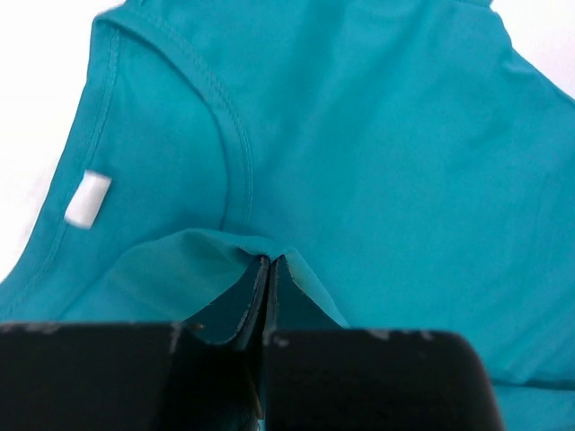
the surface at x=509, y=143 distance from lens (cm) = 28
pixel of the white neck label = x=88, y=198
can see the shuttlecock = nope
